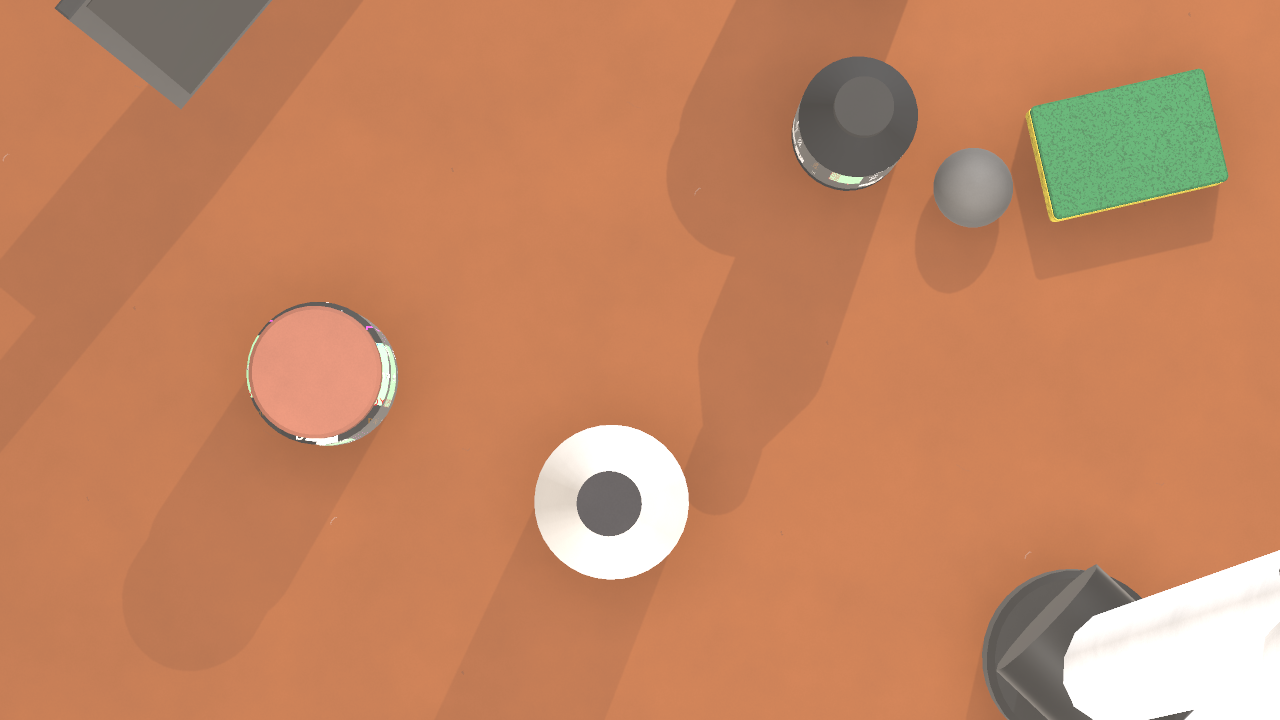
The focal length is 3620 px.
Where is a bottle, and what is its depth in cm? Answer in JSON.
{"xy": [611, 502], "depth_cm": 166.2}
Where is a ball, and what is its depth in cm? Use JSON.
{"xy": [973, 187], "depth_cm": 192.6}
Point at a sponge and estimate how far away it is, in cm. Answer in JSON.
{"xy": [1126, 145], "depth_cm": 194.0}
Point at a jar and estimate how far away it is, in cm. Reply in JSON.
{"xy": [322, 374], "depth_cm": 187.2}
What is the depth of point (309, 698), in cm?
196.0
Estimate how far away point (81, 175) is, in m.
1.970
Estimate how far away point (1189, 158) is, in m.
1.939
